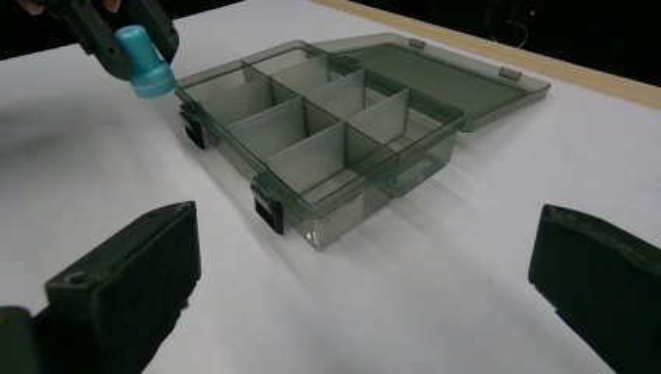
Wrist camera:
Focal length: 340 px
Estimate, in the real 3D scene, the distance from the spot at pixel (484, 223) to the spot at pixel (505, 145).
9 cm.

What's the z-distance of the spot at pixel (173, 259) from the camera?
7 cm.

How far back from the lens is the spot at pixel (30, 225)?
24 cm.

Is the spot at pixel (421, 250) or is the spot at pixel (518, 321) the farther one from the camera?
The spot at pixel (421, 250).

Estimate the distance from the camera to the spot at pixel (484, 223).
21 cm.

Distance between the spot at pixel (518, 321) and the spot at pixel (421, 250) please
6 cm.

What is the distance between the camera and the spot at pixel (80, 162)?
29 cm.

